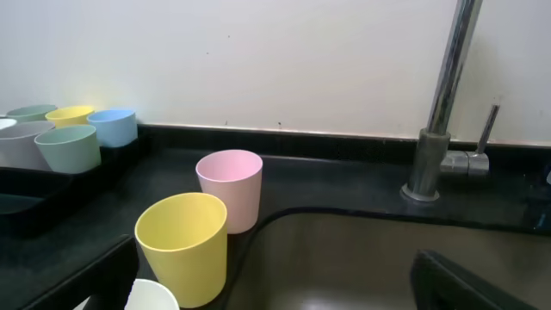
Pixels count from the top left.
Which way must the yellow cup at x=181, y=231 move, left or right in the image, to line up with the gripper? right
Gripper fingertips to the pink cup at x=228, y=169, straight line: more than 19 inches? no
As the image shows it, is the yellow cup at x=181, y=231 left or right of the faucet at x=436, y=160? left
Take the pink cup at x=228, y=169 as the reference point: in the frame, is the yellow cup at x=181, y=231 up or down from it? down
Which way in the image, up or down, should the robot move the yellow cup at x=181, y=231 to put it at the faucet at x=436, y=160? up
